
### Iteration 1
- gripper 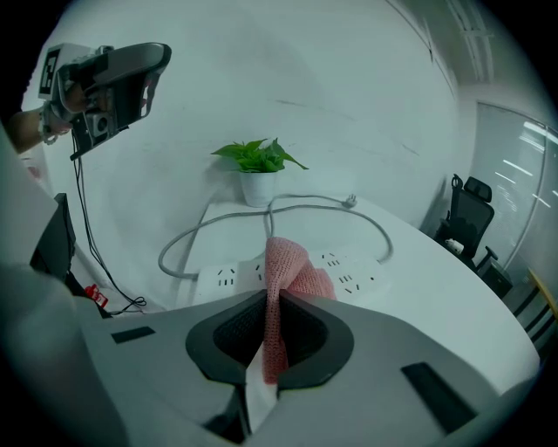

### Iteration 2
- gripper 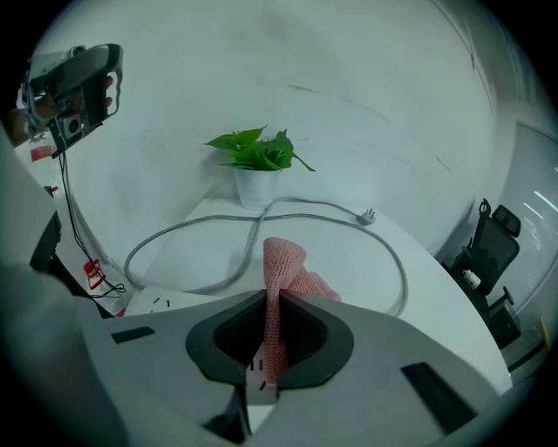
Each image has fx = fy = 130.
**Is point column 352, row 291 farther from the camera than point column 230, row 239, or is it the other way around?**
Point column 230, row 239.

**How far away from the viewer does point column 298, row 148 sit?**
32.6 centimetres.

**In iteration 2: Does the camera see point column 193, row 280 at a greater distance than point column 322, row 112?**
Nope.

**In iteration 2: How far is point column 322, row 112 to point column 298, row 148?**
12.2 centimetres.

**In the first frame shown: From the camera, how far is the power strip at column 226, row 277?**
12.9 centimetres.

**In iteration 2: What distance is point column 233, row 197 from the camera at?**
37.2 centimetres.

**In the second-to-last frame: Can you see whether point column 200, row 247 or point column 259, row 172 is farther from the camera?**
Point column 259, row 172.

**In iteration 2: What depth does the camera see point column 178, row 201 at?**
35.1 centimetres.

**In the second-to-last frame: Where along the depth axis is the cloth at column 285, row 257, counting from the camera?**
10.6 centimetres.

